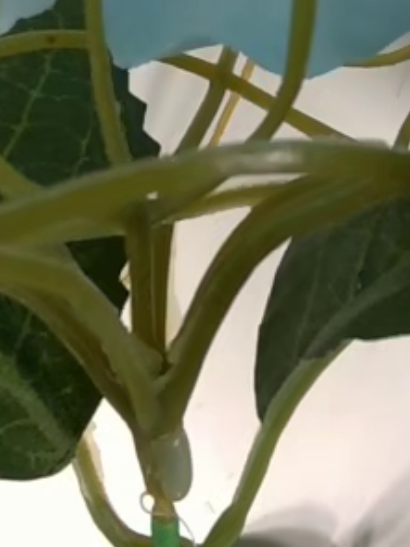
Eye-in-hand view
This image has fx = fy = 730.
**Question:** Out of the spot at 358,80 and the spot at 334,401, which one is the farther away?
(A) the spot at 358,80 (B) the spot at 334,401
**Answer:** (B)

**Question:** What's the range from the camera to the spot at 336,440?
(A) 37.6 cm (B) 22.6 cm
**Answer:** (A)

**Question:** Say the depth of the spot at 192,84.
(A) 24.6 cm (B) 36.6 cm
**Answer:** (A)

